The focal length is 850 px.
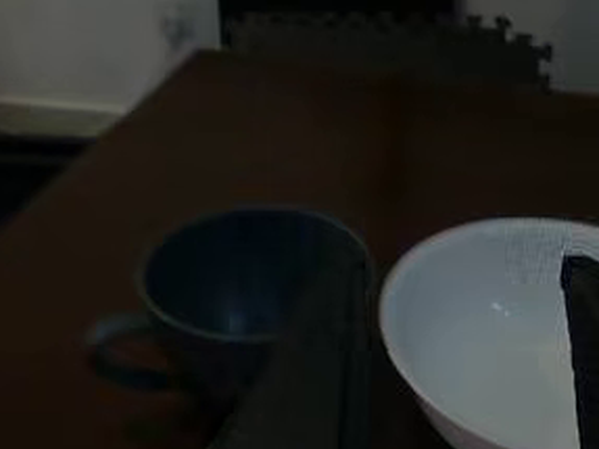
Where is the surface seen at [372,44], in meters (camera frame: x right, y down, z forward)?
(0.107, -0.256, 1.178)

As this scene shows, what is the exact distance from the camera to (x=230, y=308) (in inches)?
13.55

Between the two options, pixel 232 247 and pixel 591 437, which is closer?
pixel 591 437

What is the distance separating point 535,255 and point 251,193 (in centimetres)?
18.9

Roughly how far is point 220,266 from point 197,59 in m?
0.37

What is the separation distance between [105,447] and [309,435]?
0.29 m

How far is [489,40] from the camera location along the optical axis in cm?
113.8

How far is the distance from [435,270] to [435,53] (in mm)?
838

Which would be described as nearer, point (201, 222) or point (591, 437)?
point (591, 437)

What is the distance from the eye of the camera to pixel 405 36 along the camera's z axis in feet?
3.83

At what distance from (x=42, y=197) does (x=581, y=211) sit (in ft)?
1.04

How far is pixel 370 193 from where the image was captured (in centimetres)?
50.9

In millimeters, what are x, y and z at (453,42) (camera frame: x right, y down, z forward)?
(219, -255, 1150)

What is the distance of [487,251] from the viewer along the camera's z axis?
0.38 m

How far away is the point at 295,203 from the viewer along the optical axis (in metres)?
0.50

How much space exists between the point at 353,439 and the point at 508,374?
297mm

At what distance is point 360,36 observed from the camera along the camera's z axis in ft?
3.89

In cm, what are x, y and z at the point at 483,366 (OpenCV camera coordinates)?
(8.0, 6.1, 35.8)

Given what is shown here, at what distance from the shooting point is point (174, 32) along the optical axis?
1.47m

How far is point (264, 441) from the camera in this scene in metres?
0.07
